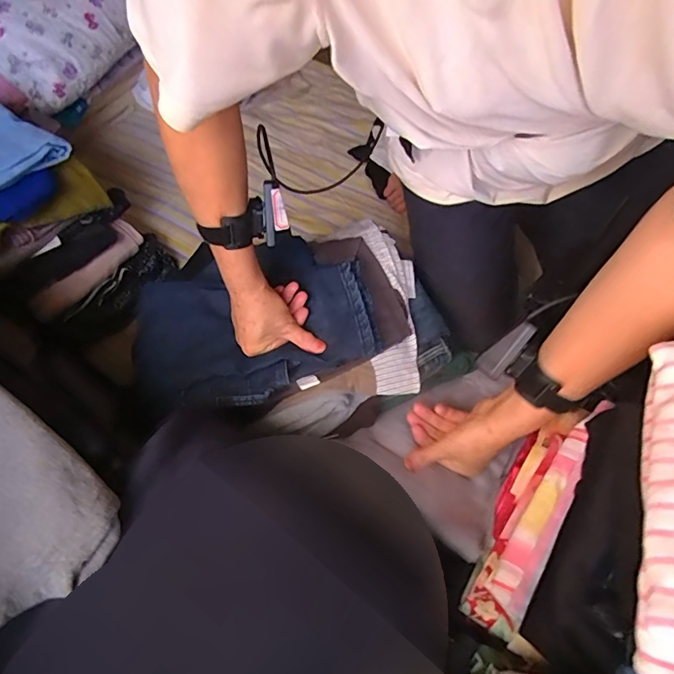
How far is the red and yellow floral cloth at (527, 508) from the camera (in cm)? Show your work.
Edges: (603, 401), (504, 641)
Real size ≈ 27.5 cm
Size in the image = √((603 − 504)² + (641 − 401)²) = 260 px
Focal length ≈ 460 px
Distance = focal length × real size ÷ size in the image = 460 × 27.5 ÷ 260 = 48.7 cm
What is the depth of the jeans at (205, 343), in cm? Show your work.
Edges: (133, 367), (365, 288)
Real size ≈ 32.0 cm
Size in the image = √((365 − 133)² + (367 − 288)²) = 245 px
Distance = focal length × real size ÷ size in the image = 460 × 32.0 ÷ 245 = 60.1 cm
